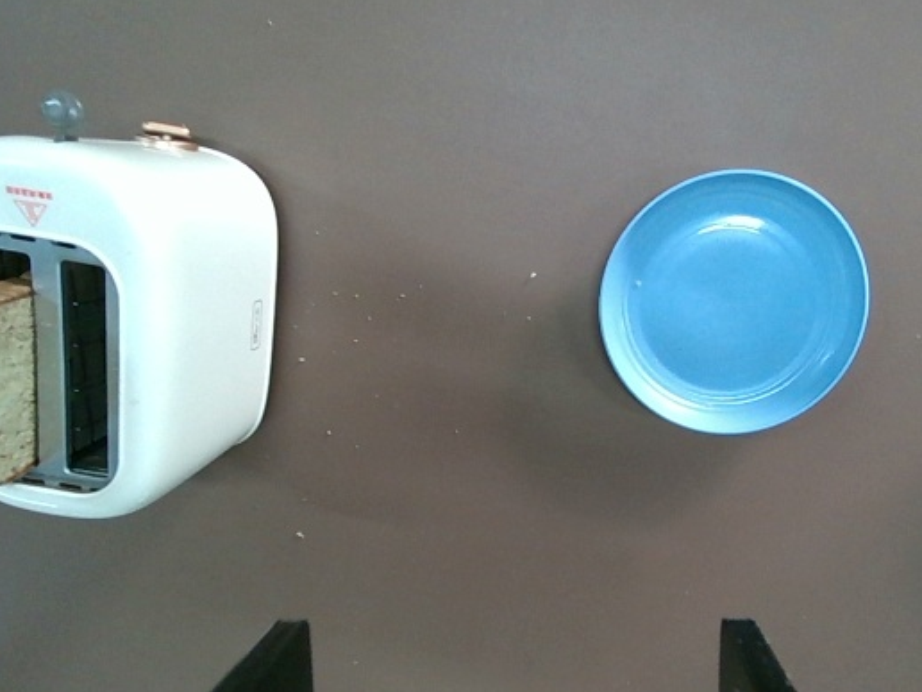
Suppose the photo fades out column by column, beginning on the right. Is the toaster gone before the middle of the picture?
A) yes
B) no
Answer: B
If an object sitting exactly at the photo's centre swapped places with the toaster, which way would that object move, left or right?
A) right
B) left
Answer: B
